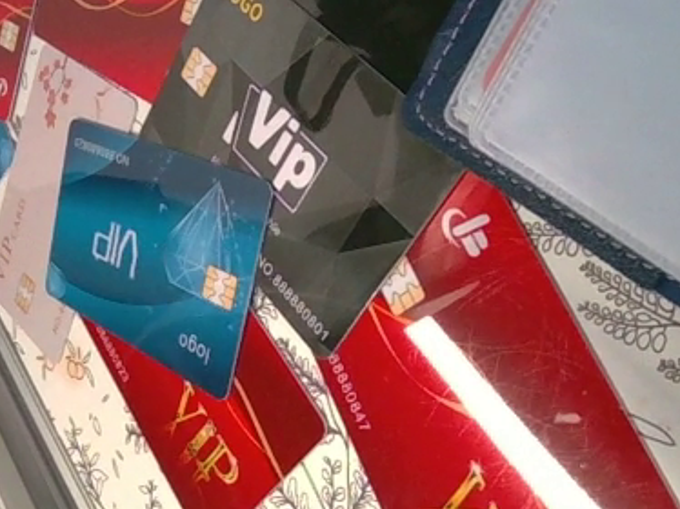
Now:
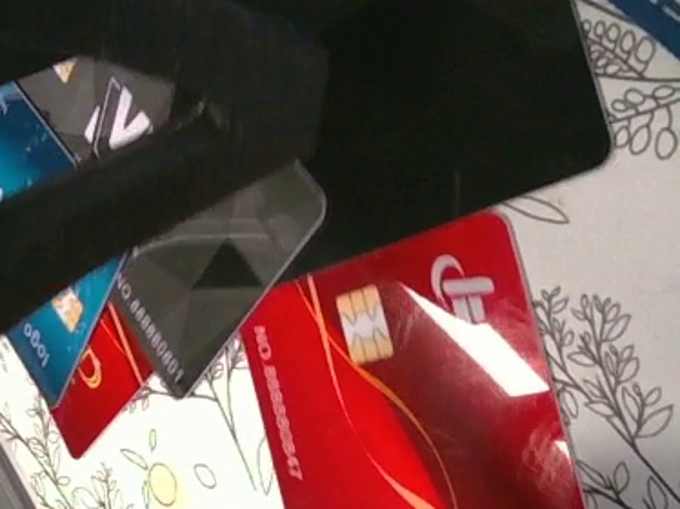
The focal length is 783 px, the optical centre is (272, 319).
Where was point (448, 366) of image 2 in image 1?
out of view
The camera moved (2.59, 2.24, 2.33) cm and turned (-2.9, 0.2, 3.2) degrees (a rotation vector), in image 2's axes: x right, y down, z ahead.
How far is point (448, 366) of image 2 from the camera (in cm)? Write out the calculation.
In image 1: out of view, so can't triangulate
Depth ≈ 11.3 cm
